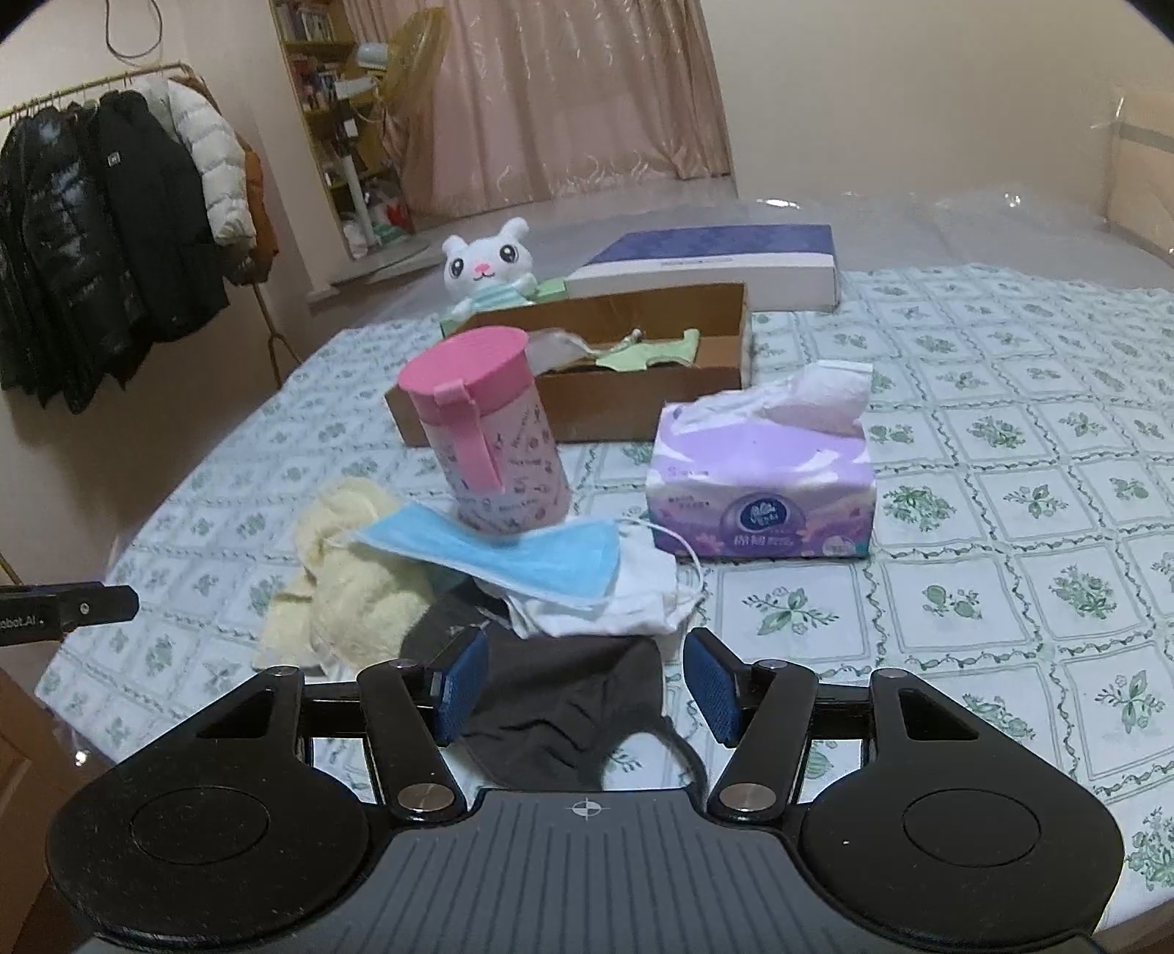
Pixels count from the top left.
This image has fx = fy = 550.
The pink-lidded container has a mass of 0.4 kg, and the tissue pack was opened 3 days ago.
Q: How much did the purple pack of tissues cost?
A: The photo can't tell us that.
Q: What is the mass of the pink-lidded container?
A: 0.4 kg
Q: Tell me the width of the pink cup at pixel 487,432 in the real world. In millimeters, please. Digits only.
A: 82
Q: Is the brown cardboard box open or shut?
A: Open
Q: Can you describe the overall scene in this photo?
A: A gripper faces a surface covered with a white cloth patterned with green plants, holding face masks, a pink-lidded container, a purple tissue pack, boxes and a white plush toy. Behind it are coats hanging on a rack, shelves and a pinkish curtain.
